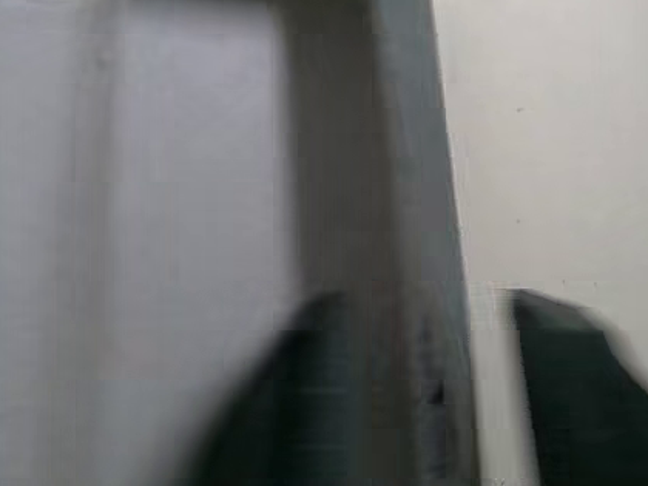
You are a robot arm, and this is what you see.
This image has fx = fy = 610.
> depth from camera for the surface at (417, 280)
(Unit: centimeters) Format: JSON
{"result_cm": 8.6}
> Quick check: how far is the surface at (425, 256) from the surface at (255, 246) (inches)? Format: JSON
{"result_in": 1.5}
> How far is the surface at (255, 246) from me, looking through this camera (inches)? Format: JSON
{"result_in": 4.5}
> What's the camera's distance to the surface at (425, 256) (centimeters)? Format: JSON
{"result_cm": 8.7}
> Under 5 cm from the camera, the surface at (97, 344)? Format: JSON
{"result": false}
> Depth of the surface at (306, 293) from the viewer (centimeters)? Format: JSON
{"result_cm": 9.8}
